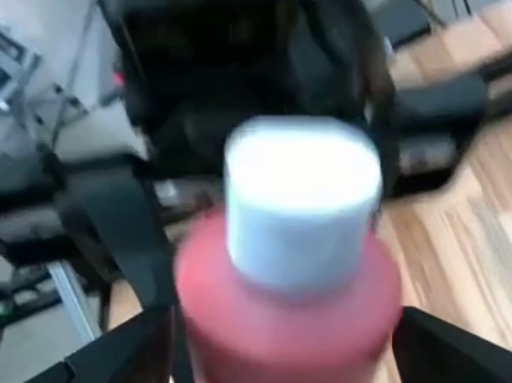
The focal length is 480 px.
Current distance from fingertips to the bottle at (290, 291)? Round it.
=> Around 2 centimetres.
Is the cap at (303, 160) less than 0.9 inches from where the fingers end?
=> No.
